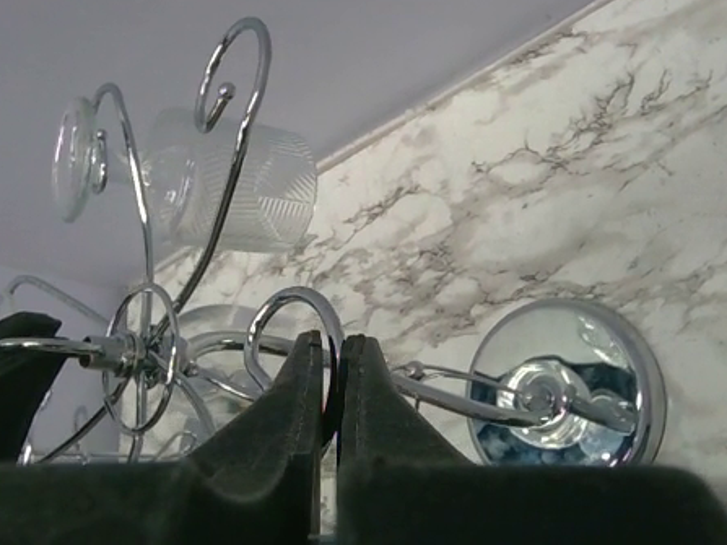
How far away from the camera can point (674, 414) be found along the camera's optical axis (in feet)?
1.32

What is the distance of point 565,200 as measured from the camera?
492 mm

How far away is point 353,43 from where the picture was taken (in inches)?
22.01

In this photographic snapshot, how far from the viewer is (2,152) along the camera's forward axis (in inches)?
26.55

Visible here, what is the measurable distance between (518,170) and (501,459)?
9.18 inches

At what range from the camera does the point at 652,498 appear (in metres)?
0.03

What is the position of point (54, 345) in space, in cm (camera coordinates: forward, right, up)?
(22.4, -10.9, -2.6)

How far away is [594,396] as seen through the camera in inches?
16.98

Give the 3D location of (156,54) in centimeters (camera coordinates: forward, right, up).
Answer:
(55.4, -18.0, 19.0)

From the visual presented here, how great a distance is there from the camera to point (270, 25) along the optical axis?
0.53 metres

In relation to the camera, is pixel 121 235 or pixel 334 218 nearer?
pixel 334 218

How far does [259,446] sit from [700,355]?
39.0 centimetres

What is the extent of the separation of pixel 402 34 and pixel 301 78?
0.350ft

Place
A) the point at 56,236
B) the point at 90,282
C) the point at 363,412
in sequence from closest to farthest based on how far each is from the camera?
1. the point at 363,412
2. the point at 56,236
3. the point at 90,282

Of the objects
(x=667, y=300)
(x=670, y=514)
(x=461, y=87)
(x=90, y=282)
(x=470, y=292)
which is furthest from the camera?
(x=90, y=282)

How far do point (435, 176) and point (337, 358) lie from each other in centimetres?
48.0

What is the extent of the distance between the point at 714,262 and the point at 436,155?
27.1 centimetres

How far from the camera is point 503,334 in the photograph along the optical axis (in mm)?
502

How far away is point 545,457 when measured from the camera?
440 millimetres

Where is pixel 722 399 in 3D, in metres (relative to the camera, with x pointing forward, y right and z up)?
(0.386, 0.221, -0.078)

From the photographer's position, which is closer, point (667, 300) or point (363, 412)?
point (363, 412)

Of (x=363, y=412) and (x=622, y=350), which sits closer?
(x=363, y=412)

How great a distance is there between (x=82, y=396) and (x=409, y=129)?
64.0cm
